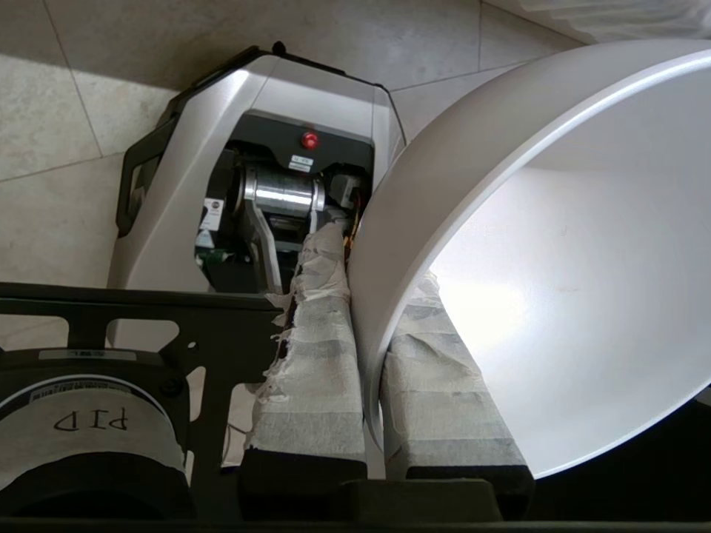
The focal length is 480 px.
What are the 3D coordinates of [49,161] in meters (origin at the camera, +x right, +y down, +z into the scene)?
(-0.601, -0.206, 0.892)

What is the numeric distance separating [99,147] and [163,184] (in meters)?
0.254

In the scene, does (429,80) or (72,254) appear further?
(429,80)

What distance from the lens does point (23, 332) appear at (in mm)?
976

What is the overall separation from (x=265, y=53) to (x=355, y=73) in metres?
0.362

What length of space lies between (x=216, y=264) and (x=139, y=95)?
0.374 m

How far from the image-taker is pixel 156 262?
0.814 meters

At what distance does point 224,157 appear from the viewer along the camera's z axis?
31.96 inches

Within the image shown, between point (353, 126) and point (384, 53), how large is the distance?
0.318 metres

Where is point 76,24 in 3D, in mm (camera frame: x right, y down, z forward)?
(-500, -434, 821)

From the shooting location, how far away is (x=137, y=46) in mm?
876

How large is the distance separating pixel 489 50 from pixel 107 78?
0.868 meters

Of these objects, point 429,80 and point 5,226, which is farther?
point 429,80

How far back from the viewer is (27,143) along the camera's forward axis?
0.864m

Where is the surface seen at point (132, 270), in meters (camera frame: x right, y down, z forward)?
(-0.386, 0.007, 0.800)

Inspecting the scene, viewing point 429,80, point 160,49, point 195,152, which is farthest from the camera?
point 429,80

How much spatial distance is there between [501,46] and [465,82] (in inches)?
4.89

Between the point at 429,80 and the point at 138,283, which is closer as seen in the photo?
the point at 138,283

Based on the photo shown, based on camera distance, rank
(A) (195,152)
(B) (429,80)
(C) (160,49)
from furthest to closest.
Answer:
(B) (429,80), (C) (160,49), (A) (195,152)

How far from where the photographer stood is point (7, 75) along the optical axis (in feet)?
2.655

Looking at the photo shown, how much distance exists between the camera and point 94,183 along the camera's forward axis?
944 millimetres

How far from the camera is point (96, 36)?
841 mm

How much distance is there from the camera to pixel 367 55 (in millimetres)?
1067
